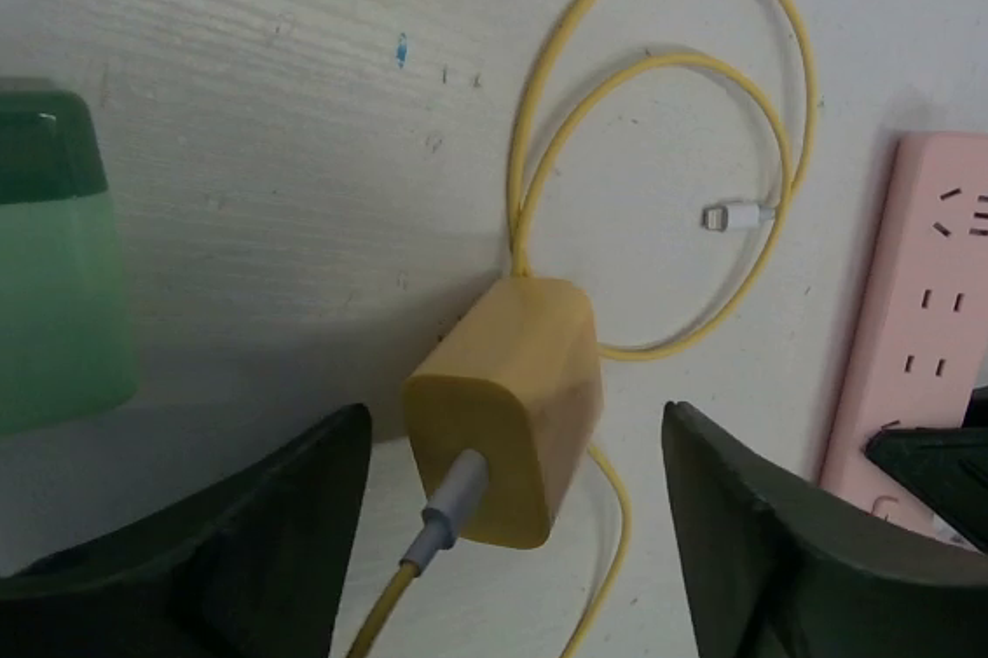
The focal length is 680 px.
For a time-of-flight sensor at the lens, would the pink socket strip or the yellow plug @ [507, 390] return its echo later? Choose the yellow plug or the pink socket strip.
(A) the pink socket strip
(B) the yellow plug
A

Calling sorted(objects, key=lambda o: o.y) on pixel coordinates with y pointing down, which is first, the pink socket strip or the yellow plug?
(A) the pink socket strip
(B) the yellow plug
A

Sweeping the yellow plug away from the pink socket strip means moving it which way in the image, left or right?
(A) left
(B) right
A

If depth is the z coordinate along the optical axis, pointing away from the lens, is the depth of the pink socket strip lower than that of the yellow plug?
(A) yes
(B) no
B

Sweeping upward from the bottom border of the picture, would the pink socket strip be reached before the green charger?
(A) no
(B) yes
A

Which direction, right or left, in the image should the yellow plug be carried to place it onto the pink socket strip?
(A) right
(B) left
A

